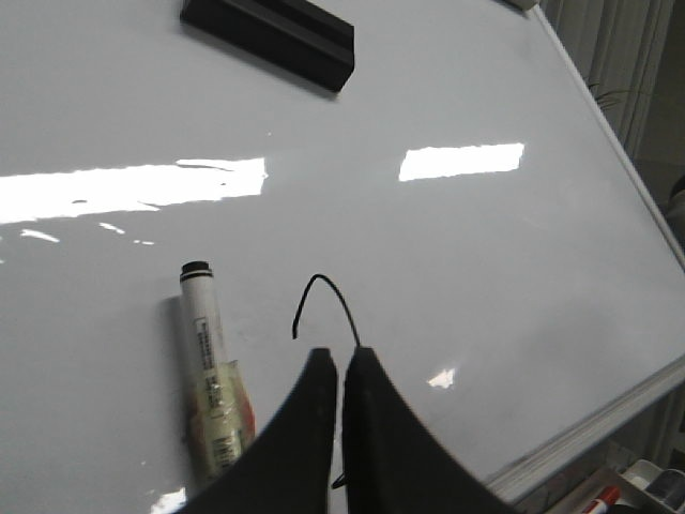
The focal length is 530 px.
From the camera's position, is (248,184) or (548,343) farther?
(548,343)

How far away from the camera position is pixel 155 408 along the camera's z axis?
242 mm

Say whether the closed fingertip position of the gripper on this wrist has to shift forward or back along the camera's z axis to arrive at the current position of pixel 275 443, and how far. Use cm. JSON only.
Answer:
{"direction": "back", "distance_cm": 4.1}

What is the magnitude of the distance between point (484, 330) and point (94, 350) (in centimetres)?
25.7

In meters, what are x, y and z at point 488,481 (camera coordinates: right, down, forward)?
(0.090, 0.151, 0.328)

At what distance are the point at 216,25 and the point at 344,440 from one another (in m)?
0.316

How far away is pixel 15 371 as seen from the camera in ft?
0.727

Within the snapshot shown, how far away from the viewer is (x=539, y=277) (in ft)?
1.457

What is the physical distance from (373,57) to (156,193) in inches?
9.55

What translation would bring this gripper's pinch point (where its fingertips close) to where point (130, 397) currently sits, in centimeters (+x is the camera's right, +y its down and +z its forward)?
(-9.5, 4.0, 12.2)

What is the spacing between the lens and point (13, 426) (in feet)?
0.699

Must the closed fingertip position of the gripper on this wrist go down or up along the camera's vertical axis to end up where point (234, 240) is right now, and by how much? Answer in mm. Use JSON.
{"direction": "up", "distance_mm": 30}

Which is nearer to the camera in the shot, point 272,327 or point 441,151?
point 272,327

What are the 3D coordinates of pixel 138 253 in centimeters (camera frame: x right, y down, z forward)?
(-10.5, 0.9, 27.1)

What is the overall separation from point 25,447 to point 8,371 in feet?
0.104

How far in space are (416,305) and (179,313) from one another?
160 millimetres

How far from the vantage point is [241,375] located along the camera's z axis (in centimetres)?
27.2

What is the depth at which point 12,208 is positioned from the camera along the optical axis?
24.9cm

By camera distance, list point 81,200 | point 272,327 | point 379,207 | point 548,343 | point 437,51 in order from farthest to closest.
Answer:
point 437,51 > point 548,343 > point 379,207 > point 272,327 > point 81,200

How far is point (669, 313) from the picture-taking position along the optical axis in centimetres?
54.0

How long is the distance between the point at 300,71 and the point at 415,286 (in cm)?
17.6

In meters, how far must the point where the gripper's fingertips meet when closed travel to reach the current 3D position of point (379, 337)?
0.216

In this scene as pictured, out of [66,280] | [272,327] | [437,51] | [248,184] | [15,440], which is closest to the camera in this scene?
[15,440]

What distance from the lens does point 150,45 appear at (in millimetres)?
332

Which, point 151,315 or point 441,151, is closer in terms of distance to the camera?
point 151,315

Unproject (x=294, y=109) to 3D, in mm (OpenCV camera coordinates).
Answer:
(-34, -90, 376)

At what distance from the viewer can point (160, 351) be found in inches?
10.02
